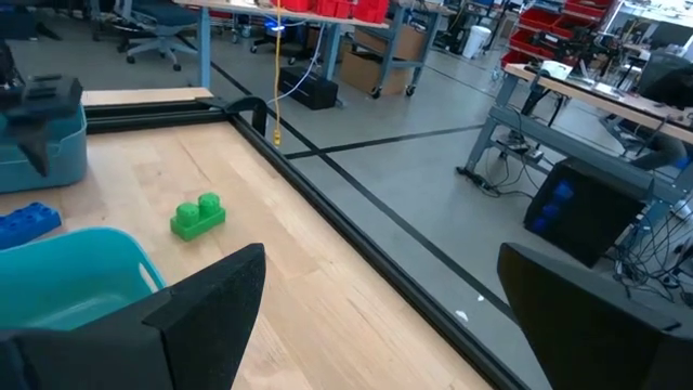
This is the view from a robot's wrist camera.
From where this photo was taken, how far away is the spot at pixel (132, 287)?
~13.3 inches

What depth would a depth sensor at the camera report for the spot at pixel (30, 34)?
~127.4 inches

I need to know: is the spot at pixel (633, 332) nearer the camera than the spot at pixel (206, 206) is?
yes

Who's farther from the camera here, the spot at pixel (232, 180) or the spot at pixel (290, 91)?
the spot at pixel (290, 91)

